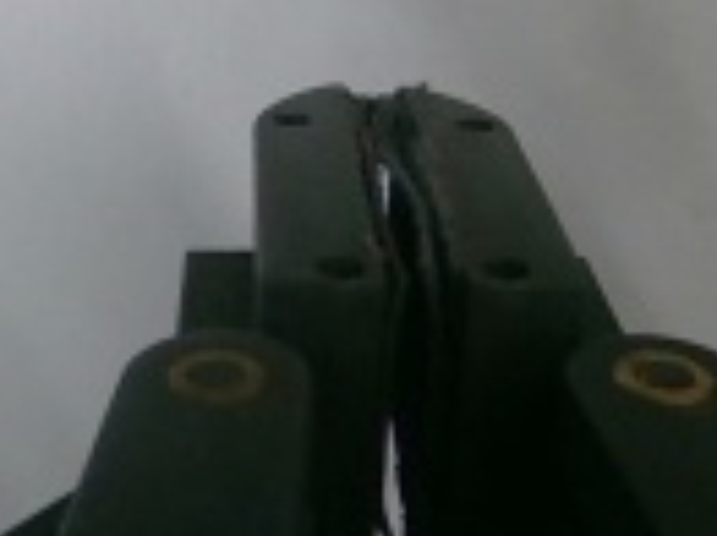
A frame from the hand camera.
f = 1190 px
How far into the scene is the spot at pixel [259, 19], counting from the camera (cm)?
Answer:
Roughly 13.7 centimeters.
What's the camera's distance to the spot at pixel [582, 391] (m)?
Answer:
Depth: 0.073 meters.
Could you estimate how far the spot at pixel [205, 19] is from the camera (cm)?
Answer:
That's 13.6 centimeters.
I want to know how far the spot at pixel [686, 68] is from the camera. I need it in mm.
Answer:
Around 145 millimeters.
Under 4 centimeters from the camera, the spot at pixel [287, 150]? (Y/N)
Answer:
N.
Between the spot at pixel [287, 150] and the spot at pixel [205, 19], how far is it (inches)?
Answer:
approx 1.9 inches
